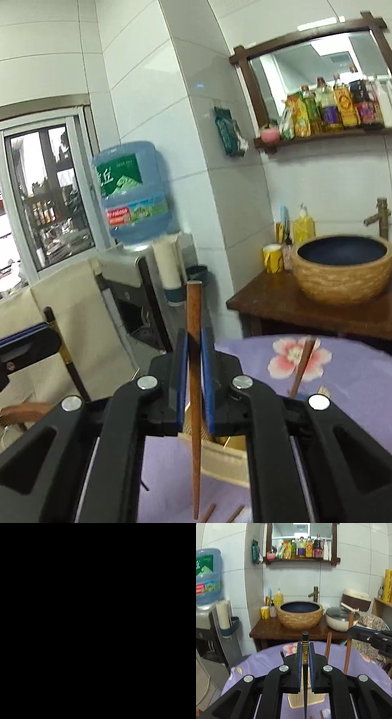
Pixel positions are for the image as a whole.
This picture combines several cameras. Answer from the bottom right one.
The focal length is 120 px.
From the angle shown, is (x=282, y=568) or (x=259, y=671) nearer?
(x=259, y=671)

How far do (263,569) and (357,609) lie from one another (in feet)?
3.164

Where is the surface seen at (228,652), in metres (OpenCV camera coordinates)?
(-0.523, 0.253, 0.782)

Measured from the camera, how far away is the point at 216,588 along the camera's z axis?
0.649 metres

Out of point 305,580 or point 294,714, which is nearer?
point 294,714

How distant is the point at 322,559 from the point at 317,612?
517 mm

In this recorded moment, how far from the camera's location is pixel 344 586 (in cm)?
109.7

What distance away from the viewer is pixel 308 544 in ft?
2.887

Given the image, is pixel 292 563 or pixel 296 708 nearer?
pixel 296 708

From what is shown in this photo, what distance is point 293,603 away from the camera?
109.4 cm

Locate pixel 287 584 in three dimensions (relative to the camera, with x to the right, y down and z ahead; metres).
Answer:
(-0.073, -0.368, 1.128)

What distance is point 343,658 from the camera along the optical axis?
1.826 ft

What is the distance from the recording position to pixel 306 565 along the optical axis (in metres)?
1.040

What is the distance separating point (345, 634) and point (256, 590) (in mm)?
834

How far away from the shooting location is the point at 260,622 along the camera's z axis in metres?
1.026

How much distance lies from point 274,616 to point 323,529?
3.393 feet

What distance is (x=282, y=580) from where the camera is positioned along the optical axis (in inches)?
43.83
